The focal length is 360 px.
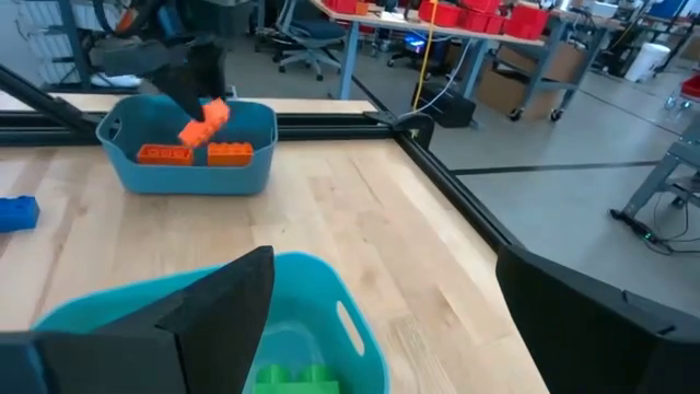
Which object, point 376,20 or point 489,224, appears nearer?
point 489,224

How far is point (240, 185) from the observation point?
45.1 cm

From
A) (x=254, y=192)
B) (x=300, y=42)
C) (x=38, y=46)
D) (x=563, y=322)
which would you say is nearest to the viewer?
(x=563, y=322)

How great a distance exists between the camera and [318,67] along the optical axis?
3.65 meters

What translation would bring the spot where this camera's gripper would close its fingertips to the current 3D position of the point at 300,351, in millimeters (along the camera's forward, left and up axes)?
(199, 56, -114)

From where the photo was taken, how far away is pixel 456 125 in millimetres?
3158

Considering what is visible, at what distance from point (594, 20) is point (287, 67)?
289.6cm

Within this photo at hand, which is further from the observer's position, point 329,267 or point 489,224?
point 489,224

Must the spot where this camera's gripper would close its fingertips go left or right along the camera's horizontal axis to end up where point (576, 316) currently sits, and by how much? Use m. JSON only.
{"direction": "right", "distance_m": 0.036}

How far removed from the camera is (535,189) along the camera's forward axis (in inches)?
95.53

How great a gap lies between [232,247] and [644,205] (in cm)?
273.1

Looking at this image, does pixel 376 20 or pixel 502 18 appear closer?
pixel 376 20

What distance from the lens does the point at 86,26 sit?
2146mm

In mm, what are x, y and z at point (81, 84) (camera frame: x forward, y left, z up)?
(2285, 1761, 742)

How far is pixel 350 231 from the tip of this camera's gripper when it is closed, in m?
0.34

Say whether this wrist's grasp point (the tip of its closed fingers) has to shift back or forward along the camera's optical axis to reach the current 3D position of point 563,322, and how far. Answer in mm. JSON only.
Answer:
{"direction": "back", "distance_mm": 32}

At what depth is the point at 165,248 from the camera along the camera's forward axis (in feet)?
1.24

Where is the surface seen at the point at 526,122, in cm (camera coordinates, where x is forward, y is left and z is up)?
(352.0, -173.5, 76.6)

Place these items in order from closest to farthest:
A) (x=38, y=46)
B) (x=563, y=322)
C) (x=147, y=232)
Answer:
(x=563, y=322) < (x=147, y=232) < (x=38, y=46)

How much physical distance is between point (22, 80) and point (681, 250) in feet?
9.67

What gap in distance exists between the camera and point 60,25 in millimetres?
2093

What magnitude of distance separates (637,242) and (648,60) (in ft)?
14.37

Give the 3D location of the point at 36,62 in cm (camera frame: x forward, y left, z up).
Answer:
(214.2, 192.0, 82.8)

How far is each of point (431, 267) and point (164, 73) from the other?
1.189 ft

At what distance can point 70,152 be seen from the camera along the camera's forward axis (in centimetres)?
48.5

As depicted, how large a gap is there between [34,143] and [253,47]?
4.09m

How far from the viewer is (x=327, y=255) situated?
0.41 m
